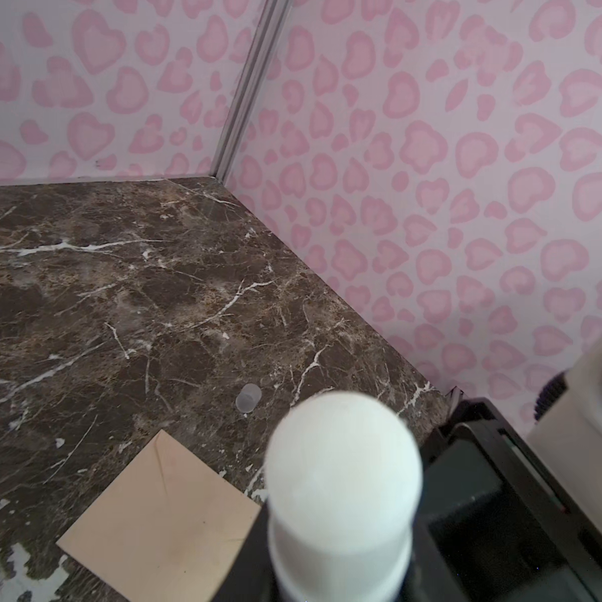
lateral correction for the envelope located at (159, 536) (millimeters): 153 left
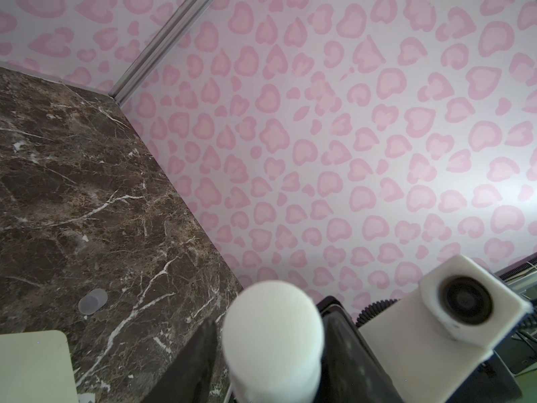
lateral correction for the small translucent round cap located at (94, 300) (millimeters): 243 left
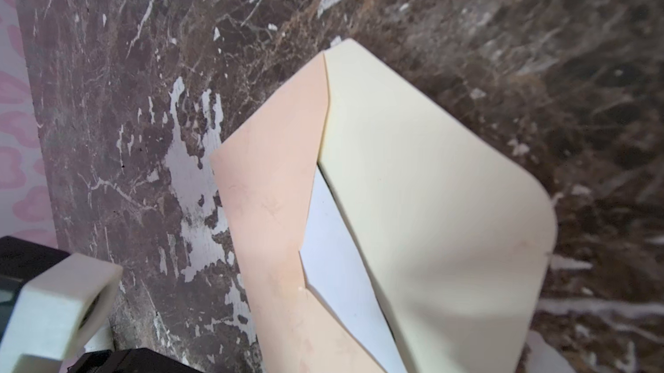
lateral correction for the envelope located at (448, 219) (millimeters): 30 right
